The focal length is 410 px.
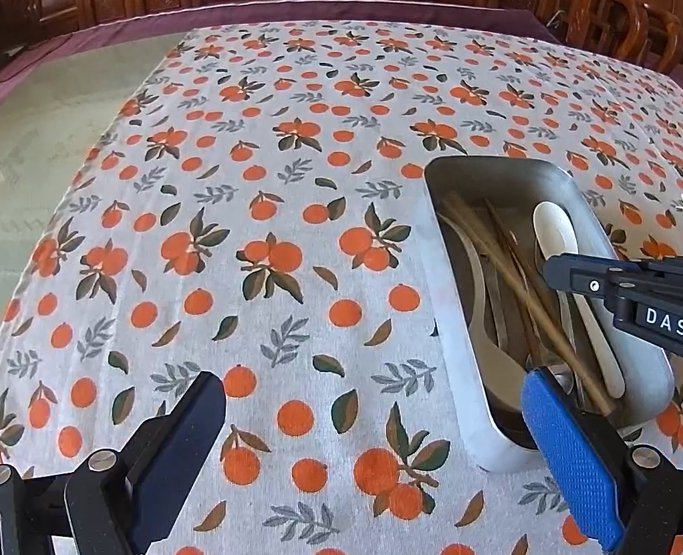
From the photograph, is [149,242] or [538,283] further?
[149,242]

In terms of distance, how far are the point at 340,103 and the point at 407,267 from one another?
0.235m

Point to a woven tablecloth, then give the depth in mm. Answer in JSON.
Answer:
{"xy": [256, 237], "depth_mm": 307}

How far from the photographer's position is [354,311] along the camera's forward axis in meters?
0.268

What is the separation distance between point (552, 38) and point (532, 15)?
0.187 meters

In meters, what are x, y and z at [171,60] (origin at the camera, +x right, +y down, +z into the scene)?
(-0.265, -0.324, 0.524)

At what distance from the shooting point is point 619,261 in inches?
7.05

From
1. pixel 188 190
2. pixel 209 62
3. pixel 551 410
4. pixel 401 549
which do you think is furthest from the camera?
pixel 209 62

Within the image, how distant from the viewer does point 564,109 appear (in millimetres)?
443

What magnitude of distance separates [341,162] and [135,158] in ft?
0.706

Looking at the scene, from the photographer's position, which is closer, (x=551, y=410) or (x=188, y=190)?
(x=551, y=410)

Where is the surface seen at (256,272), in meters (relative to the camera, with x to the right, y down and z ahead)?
(-0.060, -0.003, 0.286)

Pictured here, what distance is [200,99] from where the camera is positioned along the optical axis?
1.438ft

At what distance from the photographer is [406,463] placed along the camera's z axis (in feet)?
0.681

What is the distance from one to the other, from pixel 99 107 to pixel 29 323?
1.086 ft

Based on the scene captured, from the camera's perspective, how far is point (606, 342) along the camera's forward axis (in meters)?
0.237

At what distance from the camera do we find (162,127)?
40.5cm

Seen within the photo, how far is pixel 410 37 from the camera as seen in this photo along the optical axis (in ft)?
1.851
